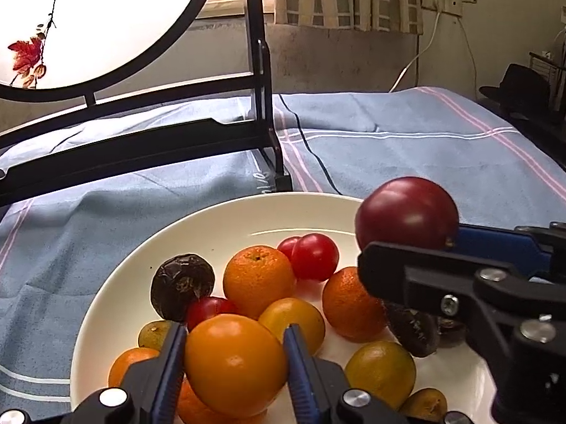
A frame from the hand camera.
grip width for the dark wrinkled fruit at (184, 279) - 2.7 cm
grip width for the orange at (233, 361) - 3.5 cm
depth to the orange at (233, 361) - 9.8 cm
the dark wrinkled fruit at (184, 279) depth estimate - 18.9 cm
the dark wrinkled fruit at (184, 279) long side - 4.1 cm
